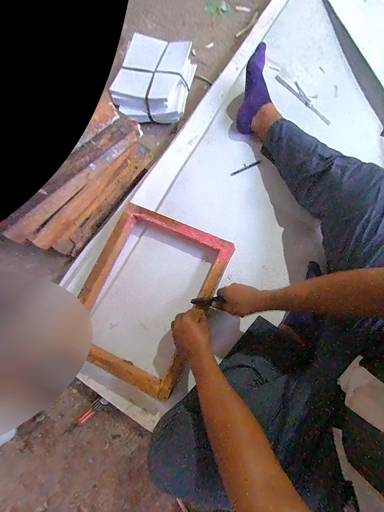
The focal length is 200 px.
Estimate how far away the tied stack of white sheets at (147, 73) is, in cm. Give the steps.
Opposite edges: (140, 33), (140, 123)
True size: about 34.3 cm
Apparent size = 123 - 33 = 90 px
Depth = focal length * true size / apparent size = 200 * 34.3 / 90 = 76.2 cm
